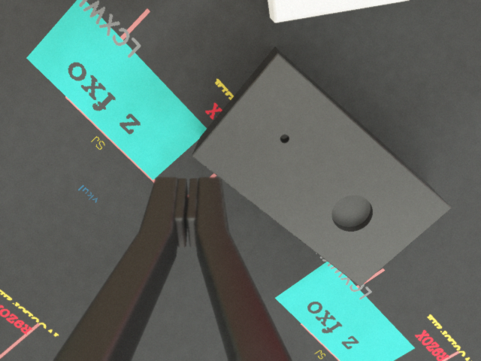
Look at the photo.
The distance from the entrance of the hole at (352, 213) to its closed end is 0.5 cm.
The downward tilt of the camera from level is 68 degrees.
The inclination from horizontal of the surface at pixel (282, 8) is 0 degrees.
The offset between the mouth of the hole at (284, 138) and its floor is 0.7 cm.
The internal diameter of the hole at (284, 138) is 0.4 cm.
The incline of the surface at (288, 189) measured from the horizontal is 0 degrees.
